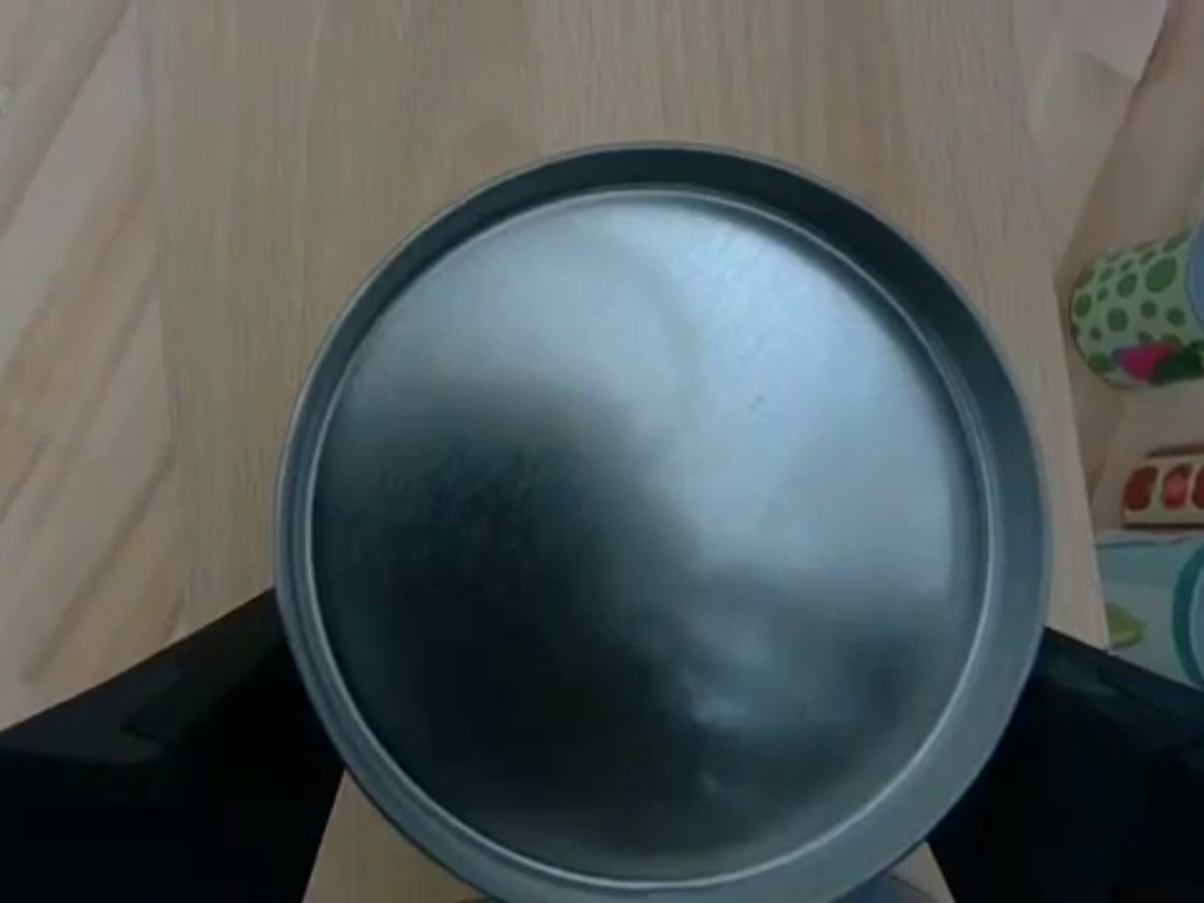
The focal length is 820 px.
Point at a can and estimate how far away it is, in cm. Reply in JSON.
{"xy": [660, 512], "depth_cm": 7.9}
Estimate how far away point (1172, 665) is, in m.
0.261
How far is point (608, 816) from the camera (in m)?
0.072
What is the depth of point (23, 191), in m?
0.296
